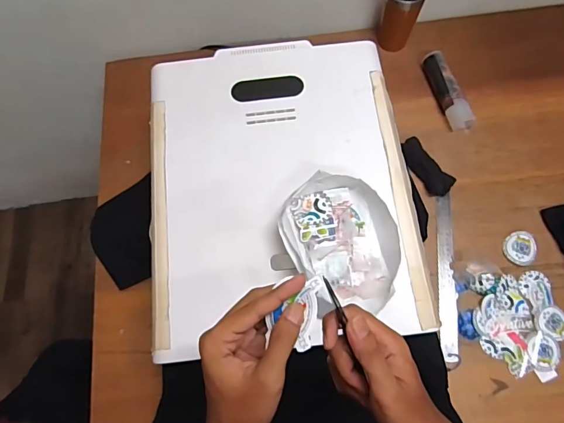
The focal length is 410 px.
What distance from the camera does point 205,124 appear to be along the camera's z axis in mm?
677

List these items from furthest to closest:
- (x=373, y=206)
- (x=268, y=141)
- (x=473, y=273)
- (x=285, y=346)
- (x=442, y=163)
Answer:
(x=442, y=163), (x=473, y=273), (x=268, y=141), (x=373, y=206), (x=285, y=346)

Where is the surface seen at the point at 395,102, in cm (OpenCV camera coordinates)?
(23.8, -22.8, 85.0)

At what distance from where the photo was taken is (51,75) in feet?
5.472

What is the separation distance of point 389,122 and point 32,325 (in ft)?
5.080

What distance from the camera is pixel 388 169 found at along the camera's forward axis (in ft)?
2.087

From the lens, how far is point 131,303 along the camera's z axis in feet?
2.441

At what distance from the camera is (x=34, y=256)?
162.6 centimetres

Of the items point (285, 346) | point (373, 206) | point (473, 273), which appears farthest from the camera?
point (473, 273)

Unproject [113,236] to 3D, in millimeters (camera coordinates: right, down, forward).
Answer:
(-329, 50, 790)

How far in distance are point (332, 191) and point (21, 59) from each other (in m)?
1.567

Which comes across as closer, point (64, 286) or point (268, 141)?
point (268, 141)

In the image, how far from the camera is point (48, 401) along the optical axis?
0.973m

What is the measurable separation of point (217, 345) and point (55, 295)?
4.993ft

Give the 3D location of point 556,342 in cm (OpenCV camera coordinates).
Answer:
(46.8, 22.4, 69.3)

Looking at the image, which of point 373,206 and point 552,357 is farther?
point 552,357

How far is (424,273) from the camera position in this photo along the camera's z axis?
1.931ft

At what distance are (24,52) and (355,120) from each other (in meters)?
1.532

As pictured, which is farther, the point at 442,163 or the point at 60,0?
the point at 60,0

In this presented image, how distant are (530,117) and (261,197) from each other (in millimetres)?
606

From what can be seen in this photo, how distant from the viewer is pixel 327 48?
0.711 m

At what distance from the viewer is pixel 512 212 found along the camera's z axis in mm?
790

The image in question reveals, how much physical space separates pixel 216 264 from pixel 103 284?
0.926ft
